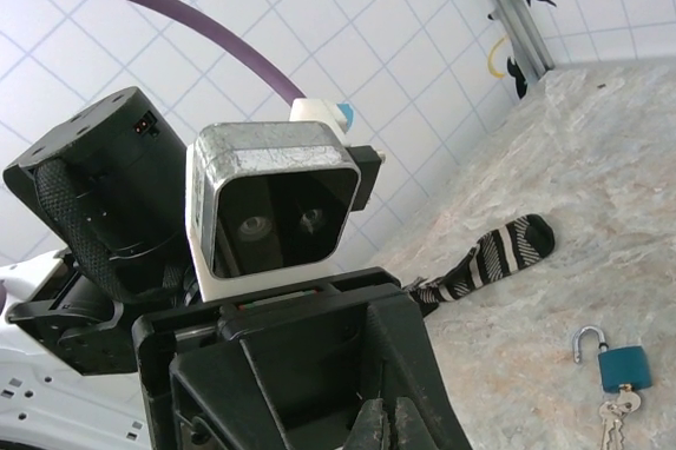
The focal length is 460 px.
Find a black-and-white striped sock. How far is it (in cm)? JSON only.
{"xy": [492, 262], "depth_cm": 58.5}
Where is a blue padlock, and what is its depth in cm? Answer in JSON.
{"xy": [621, 368], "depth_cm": 39.1}
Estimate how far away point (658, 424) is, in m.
0.359
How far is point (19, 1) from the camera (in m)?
0.538
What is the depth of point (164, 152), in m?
0.194
